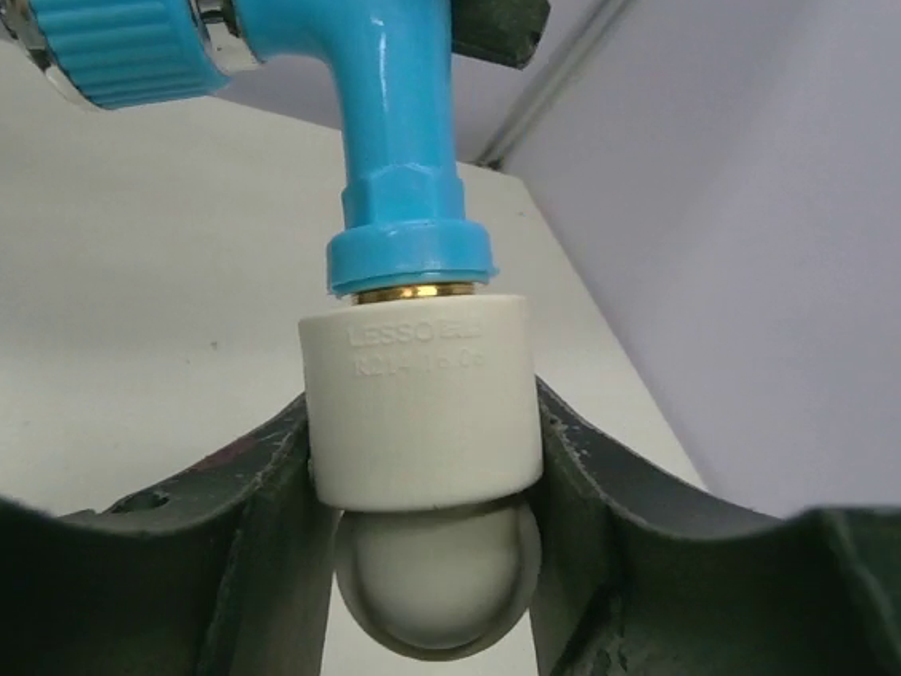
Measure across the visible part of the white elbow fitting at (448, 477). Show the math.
True size ~ 3.6 cm
Edges: (317, 489), (541, 469)
Apparent size = sqrt((541 - 317)**2 + (489 - 469)**2) = 225 px
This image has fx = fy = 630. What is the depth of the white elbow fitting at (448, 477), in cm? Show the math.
Depth = focal length * true size / apparent size = 630 * 3.6 / 225 = 10.1 cm
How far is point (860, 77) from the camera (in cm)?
56.9
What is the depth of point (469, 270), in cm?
10.0
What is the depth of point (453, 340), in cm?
9.3
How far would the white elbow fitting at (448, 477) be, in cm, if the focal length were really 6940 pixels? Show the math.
Depth = focal length * true size / apparent size = 6940 * 3.6 / 225 = 111.0 cm
